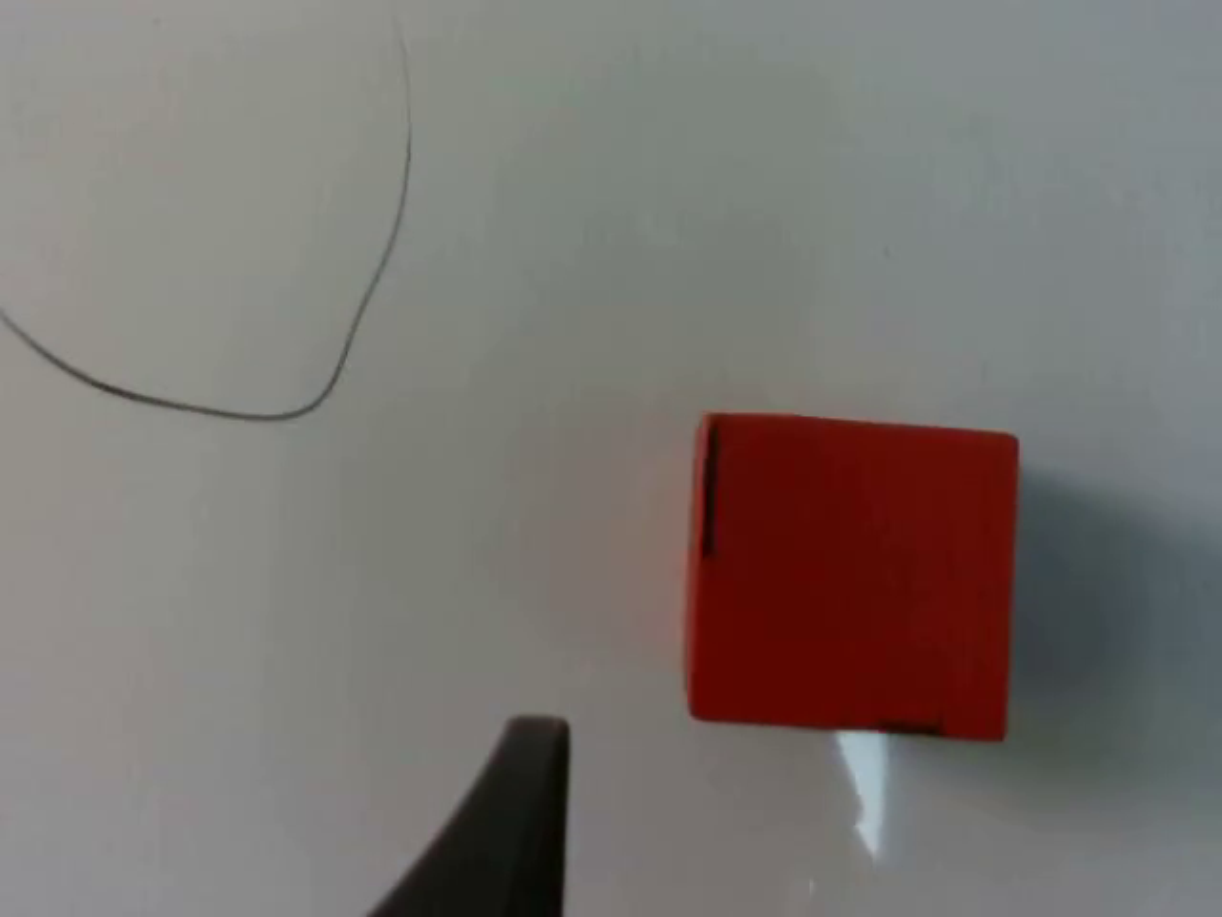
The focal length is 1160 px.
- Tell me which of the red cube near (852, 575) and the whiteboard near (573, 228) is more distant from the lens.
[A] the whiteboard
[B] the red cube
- [A] the whiteboard
